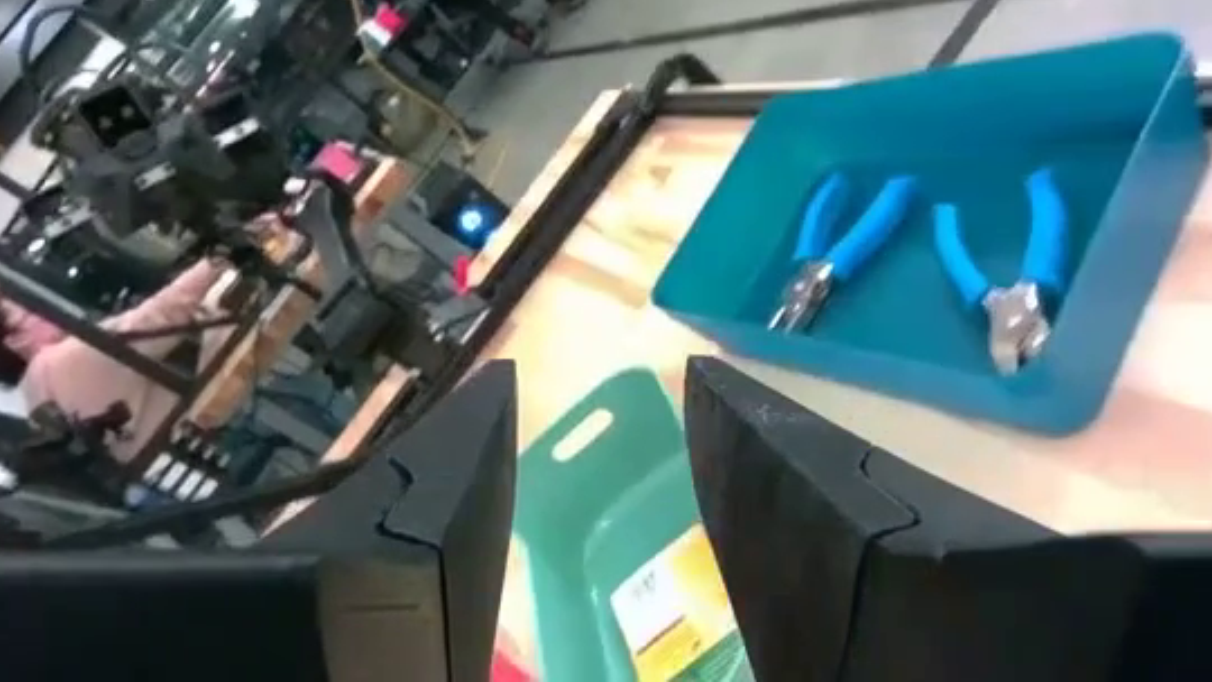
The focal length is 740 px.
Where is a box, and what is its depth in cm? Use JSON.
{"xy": [1082, 111], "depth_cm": 37.1}
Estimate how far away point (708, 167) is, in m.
0.670
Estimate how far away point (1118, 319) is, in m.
0.306
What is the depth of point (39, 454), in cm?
158.2
